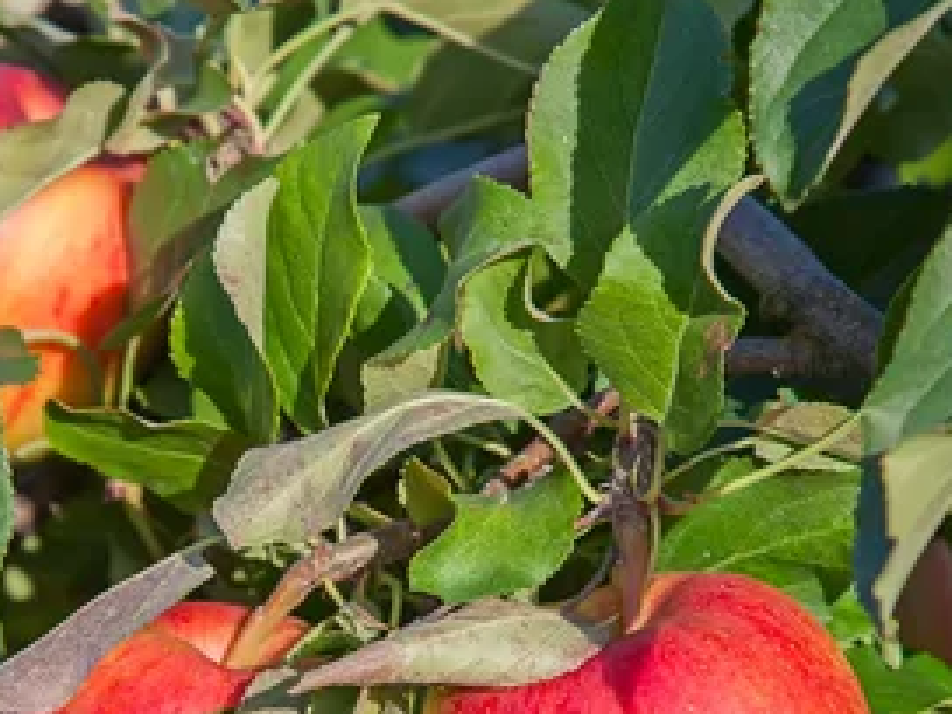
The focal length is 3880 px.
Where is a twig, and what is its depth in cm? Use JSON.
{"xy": [635, 516], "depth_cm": 65.8}
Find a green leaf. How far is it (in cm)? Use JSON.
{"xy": [642, 194], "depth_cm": 65.9}
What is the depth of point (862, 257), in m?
0.749
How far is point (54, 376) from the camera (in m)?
0.747
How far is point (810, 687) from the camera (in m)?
0.639
